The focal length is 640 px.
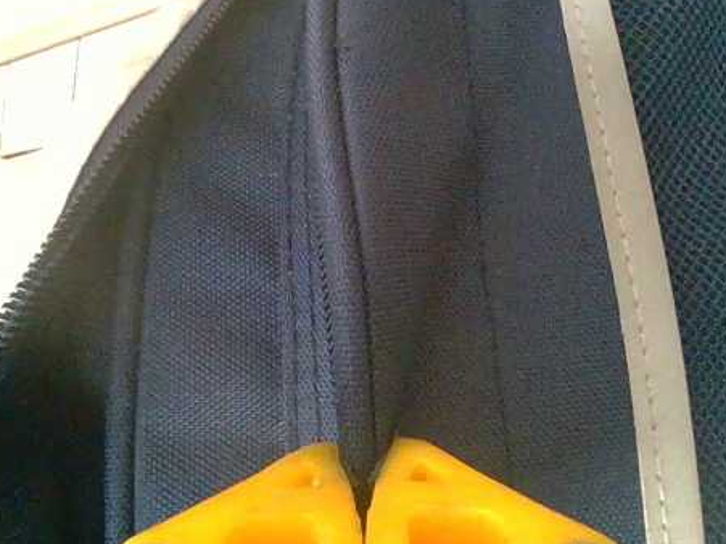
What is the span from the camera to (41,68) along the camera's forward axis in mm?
577

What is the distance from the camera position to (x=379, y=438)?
0.290ft

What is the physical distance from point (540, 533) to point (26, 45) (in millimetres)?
675

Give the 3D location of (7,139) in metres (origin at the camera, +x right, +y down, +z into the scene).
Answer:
(-0.336, -0.125, 0.584)

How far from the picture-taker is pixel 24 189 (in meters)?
0.559

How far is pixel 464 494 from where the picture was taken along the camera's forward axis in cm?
7.4

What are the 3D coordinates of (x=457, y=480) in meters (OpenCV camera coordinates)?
(0.011, 0.025, 0.078)

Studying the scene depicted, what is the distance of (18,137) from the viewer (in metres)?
0.575

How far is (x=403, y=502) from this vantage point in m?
0.072

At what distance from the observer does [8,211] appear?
0.563 metres

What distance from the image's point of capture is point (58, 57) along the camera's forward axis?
1.863 feet

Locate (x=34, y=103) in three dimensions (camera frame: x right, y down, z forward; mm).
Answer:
(-304, -156, 573)

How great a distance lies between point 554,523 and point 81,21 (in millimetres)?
619

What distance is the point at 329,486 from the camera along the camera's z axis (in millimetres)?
77
